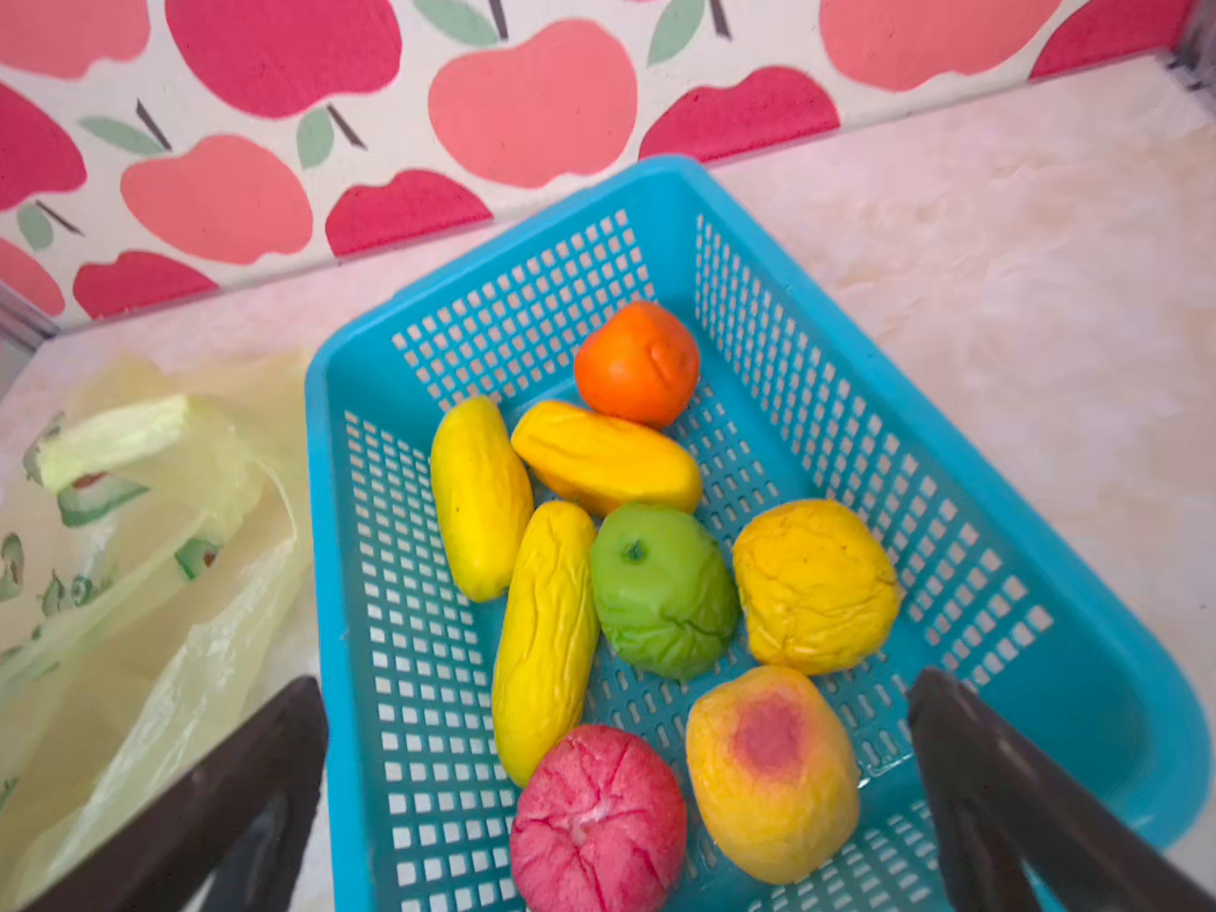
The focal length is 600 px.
**Question:** Test: the fruit width greater than 2.9 centimetres? Reply YES or NO.
**Answer:** YES

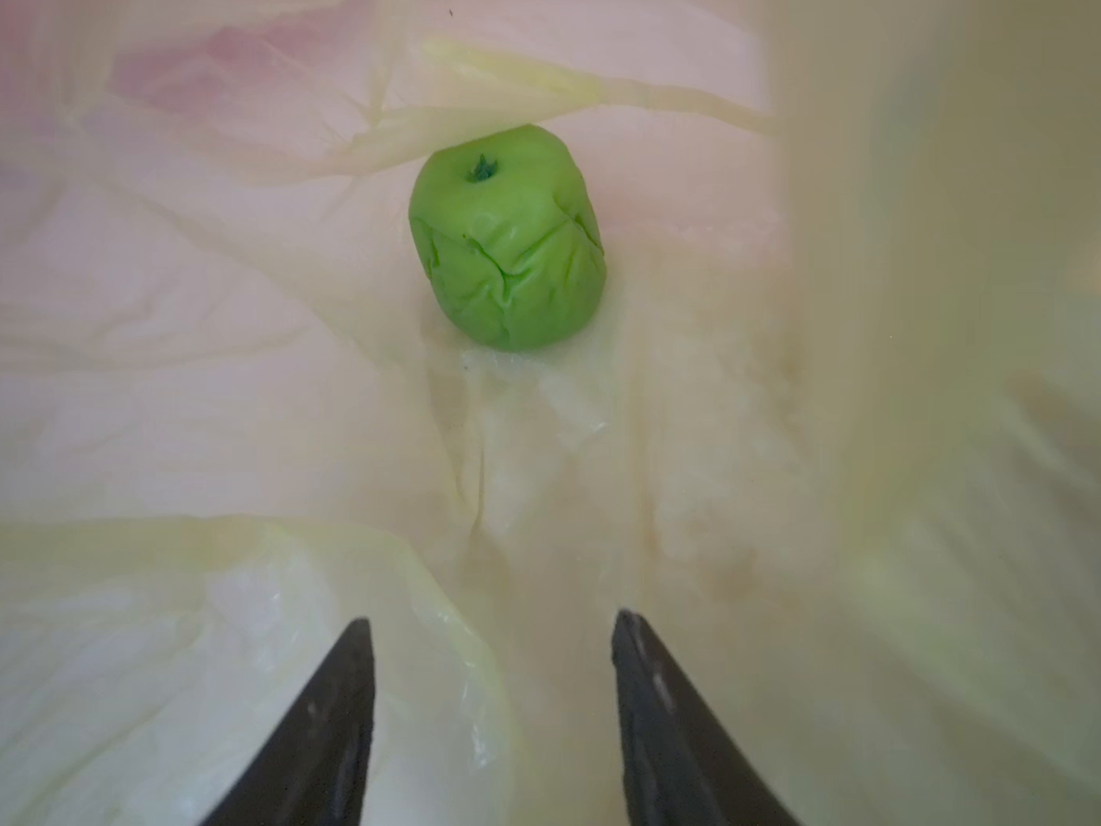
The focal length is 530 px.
**Question:** Test: the green fruit width greater than 12 centimetres? Reply YES or NO.
**Answer:** NO

